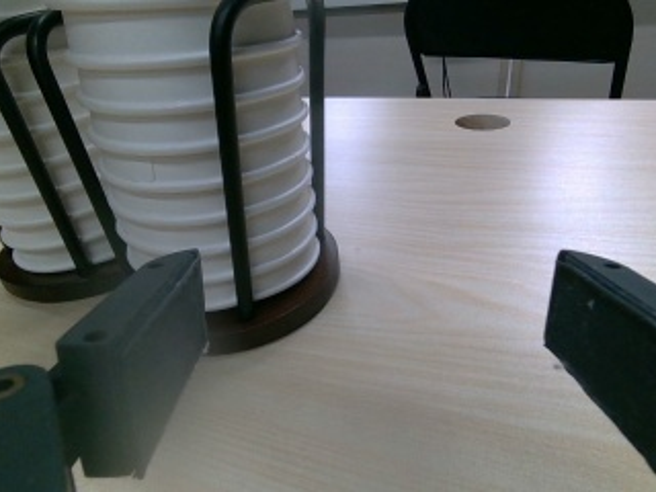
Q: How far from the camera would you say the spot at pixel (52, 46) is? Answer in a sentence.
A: The camera sees the spot at pixel (52, 46) at a depth of 7.5 in.
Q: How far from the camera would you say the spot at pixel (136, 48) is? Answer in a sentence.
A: The camera sees the spot at pixel (136, 48) at a depth of 5.4 in.
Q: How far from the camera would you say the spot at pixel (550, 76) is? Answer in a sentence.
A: The camera sees the spot at pixel (550, 76) at a depth of 53.5 in.
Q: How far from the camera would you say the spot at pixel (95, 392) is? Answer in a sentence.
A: The camera sees the spot at pixel (95, 392) at a depth of 2.6 in.
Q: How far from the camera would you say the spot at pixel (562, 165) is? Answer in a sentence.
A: The camera sees the spot at pixel (562, 165) at a depth of 12.4 in.
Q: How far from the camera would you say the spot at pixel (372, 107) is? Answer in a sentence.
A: The camera sees the spot at pixel (372, 107) at a depth of 19.1 in.
